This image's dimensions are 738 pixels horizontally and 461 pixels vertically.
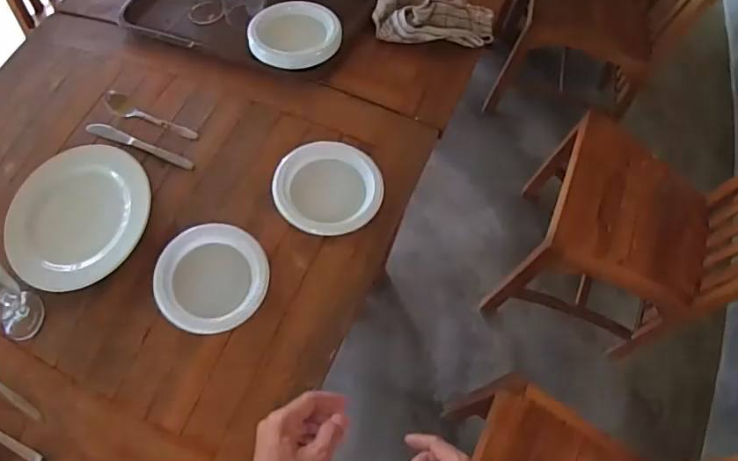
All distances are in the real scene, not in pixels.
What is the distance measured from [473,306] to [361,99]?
83.7 cm

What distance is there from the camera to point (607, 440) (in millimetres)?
918

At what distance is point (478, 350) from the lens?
1.440 m

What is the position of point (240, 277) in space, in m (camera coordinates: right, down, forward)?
(-0.165, 0.058, 0.683)

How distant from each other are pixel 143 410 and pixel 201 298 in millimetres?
158

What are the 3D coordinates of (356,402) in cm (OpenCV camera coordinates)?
(-3.1, 42.7, 130.2)

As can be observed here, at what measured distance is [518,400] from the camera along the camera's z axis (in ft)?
3.049

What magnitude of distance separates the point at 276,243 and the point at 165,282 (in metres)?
0.153

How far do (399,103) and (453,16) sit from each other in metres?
0.197

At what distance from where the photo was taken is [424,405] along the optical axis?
1.326 metres

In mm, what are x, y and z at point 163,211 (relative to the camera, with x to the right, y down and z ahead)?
(-279, -33, 706)

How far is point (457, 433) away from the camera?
1264mm

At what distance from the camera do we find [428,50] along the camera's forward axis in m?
0.890

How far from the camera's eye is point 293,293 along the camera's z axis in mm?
677

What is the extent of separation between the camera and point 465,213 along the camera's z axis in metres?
1.592

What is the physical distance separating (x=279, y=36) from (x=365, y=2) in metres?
0.184

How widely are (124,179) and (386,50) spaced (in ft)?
1.531

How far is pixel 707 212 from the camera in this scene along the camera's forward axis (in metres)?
1.180
